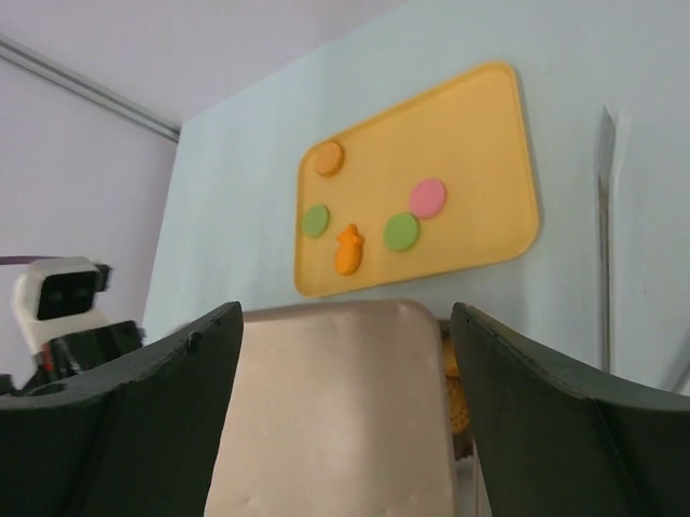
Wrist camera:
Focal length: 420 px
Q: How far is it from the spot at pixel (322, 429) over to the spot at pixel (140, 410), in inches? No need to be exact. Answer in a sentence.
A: In the real scene, the spot at pixel (322, 429) and the spot at pixel (140, 410) are separated by 8 inches, point to point.
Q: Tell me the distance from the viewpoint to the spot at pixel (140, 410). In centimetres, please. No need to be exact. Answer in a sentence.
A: From the lens, the spot at pixel (140, 410) is about 8 centimetres away.
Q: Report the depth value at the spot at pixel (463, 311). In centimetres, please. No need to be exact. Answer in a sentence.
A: The spot at pixel (463, 311) appears at a camera distance of 14 centimetres.
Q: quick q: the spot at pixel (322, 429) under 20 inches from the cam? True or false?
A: true
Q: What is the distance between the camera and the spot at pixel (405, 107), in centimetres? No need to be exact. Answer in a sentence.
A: The spot at pixel (405, 107) lies at roughly 50 centimetres from the camera.
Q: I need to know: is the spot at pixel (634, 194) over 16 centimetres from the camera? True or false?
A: true
